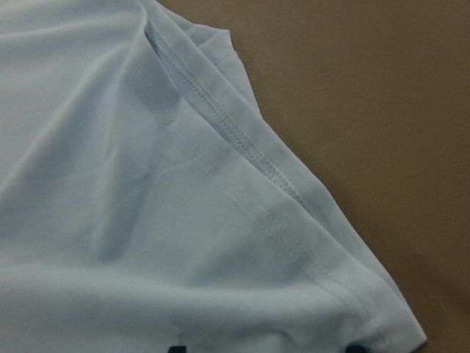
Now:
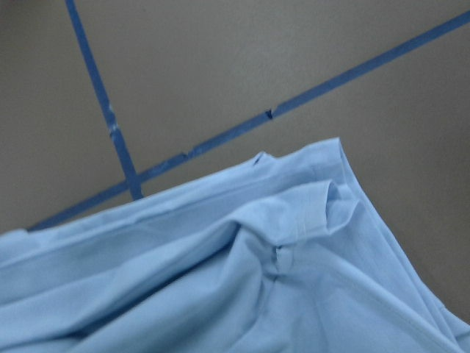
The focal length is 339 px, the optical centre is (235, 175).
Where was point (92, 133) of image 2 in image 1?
out of view
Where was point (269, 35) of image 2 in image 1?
out of view
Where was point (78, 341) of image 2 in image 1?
out of view
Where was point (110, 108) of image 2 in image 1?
out of view
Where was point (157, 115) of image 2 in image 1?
out of view
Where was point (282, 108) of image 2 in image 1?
out of view
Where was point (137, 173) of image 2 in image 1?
out of view
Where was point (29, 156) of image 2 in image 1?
out of view
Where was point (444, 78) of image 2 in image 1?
out of view
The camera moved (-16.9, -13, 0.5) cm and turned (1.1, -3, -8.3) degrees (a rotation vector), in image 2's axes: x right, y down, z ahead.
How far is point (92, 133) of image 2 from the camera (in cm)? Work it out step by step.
In image 1: out of view, so can't triangulate
Depth by eye ≈ 31.3 cm
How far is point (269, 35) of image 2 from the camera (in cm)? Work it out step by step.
In image 1: out of view, so can't triangulate
Depth by eye ≈ 31.9 cm
